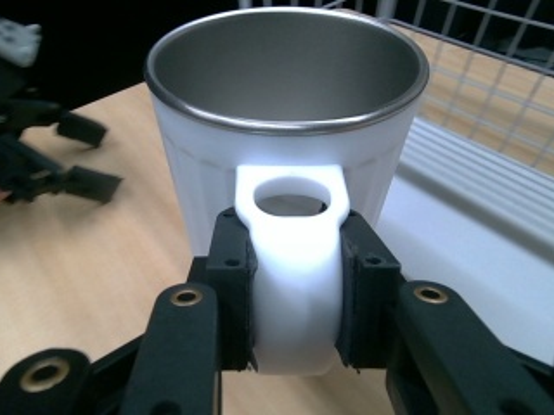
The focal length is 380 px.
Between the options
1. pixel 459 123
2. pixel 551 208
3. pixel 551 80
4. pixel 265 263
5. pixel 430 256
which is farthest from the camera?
pixel 551 80

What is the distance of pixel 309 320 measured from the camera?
0.072 m

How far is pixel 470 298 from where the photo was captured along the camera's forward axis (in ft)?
0.739

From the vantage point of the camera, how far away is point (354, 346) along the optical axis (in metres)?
0.071

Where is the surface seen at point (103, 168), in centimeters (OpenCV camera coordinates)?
(-15.4, -3.5, 32.5)

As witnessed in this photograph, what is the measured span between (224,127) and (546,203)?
281mm

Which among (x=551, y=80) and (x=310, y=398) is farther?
(x=551, y=80)

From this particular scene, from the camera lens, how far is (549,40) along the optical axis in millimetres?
1726

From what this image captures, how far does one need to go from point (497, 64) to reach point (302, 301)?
484 millimetres

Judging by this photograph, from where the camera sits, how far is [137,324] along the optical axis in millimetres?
226

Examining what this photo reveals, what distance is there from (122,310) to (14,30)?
18.1cm

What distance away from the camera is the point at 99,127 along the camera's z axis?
1.096 feet

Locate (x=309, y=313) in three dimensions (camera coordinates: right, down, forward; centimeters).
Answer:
(0.6, 2.0, 7.1)

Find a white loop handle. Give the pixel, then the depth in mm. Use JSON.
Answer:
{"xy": [296, 260], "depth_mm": 71}

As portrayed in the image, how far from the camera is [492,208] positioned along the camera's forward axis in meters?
0.273

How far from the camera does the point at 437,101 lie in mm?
384

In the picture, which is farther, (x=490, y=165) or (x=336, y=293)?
(x=490, y=165)

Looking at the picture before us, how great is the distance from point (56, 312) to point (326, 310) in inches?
8.76
